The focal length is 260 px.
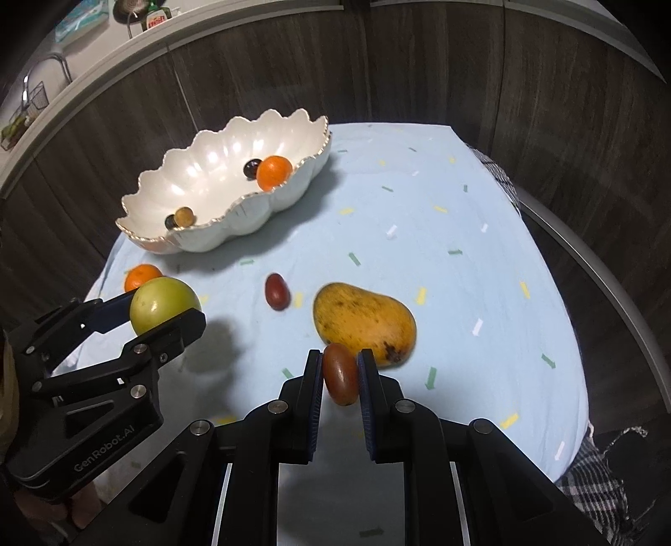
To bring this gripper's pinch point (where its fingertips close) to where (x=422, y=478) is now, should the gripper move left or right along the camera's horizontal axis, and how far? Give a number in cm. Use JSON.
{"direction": "right", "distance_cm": 1.8}

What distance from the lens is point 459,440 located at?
0.061 m

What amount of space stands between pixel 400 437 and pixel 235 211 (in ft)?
0.619

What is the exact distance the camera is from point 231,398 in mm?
163

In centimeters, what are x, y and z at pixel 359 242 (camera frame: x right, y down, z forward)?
(1.8, -4.2, 23.3)

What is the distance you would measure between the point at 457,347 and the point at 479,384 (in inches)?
1.24

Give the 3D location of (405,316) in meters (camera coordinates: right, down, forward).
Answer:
(0.039, 0.016, 0.150)

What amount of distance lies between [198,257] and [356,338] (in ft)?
0.672

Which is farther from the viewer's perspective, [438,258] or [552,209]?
[552,209]

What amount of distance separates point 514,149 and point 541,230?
143 millimetres

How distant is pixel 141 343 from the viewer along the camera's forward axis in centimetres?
9.3

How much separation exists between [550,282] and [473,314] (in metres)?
0.090

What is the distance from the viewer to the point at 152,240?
188mm

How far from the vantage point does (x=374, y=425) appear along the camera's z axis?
0.070 m

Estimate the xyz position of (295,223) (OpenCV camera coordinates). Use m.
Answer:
(-0.046, -0.069, 0.261)

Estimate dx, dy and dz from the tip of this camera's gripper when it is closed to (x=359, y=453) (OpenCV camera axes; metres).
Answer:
(0.011, 0.063, 0.005)

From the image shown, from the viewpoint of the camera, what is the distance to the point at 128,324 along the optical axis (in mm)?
210

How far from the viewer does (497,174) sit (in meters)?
0.283

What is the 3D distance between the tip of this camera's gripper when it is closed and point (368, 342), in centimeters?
2.3

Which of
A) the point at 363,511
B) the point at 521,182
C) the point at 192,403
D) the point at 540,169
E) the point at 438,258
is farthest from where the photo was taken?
the point at 521,182

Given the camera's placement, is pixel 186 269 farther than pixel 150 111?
No

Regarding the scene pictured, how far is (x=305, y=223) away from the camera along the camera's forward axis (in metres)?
0.258

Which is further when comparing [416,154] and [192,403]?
[416,154]

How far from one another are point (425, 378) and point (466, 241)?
134 millimetres

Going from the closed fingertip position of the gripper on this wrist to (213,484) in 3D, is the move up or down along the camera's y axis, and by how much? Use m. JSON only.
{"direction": "down", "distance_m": 0.016}

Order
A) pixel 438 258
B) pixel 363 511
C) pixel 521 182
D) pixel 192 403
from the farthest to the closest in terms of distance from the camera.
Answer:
1. pixel 521 182
2. pixel 438 258
3. pixel 192 403
4. pixel 363 511

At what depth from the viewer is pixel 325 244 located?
0.781 feet
